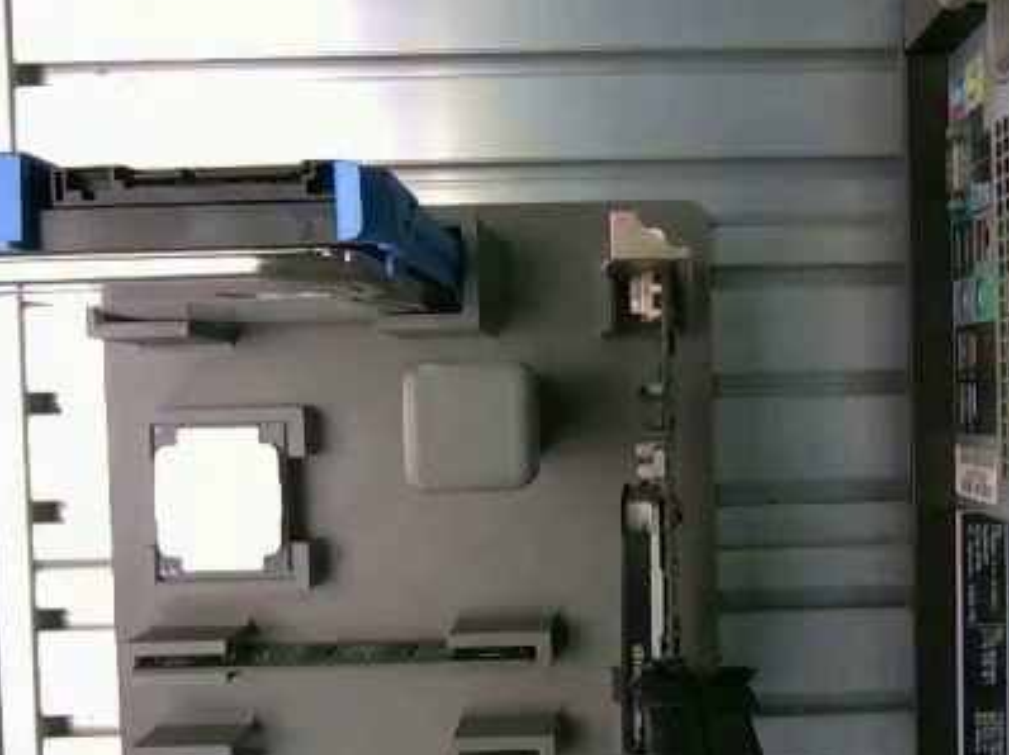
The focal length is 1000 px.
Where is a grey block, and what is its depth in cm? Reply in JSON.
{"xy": [470, 414], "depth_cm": 22.0}
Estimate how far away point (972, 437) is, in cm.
33.6
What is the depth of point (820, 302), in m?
0.37
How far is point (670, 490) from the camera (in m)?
0.29
